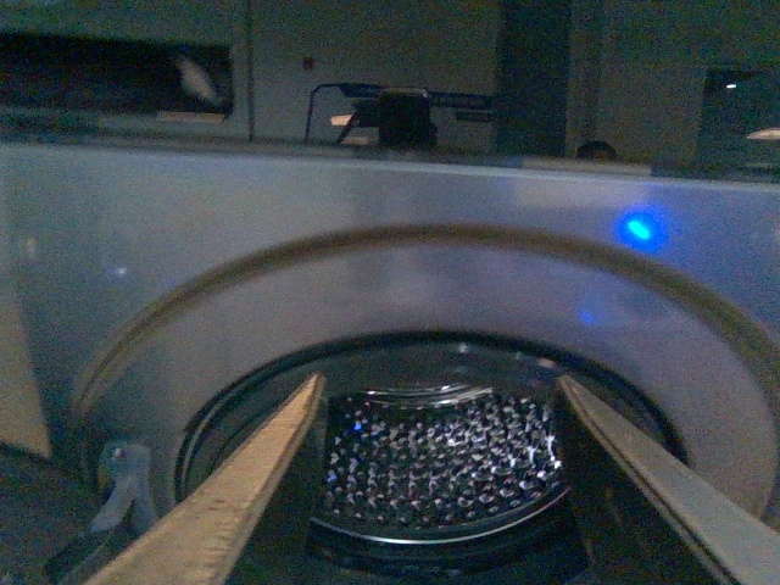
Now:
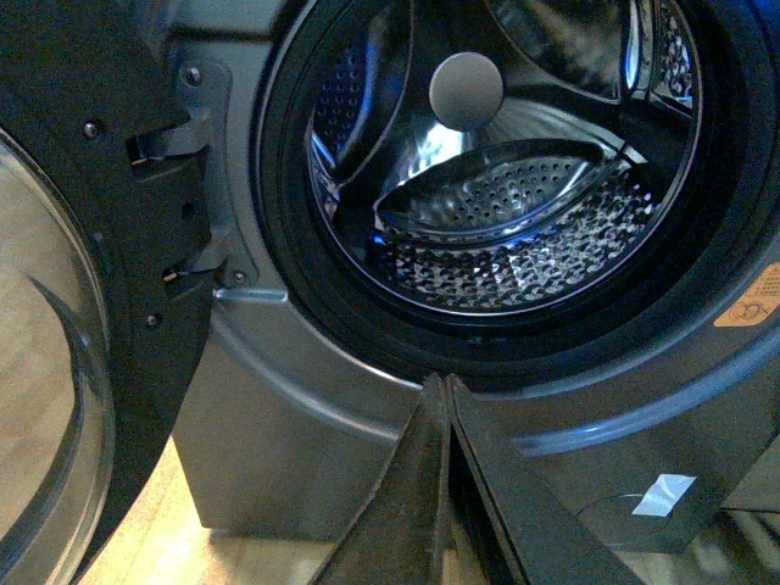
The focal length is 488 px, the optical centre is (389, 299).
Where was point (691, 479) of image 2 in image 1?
out of view
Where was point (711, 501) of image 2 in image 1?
out of view
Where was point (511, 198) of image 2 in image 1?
hidden
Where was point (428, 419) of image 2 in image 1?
on the gripper
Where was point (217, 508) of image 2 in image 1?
out of view
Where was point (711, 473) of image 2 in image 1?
out of view
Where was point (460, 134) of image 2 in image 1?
hidden
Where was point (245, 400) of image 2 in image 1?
out of view
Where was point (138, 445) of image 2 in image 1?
out of view
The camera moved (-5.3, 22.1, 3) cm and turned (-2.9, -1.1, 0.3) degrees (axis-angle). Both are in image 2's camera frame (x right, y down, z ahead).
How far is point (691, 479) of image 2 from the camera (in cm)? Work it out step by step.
Same point in image 1: out of view, so can't triangulate
Depth ≈ 49.3 cm
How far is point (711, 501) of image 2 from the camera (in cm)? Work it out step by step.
Same point in image 1: out of view, so can't triangulate
Depth ≈ 51.6 cm
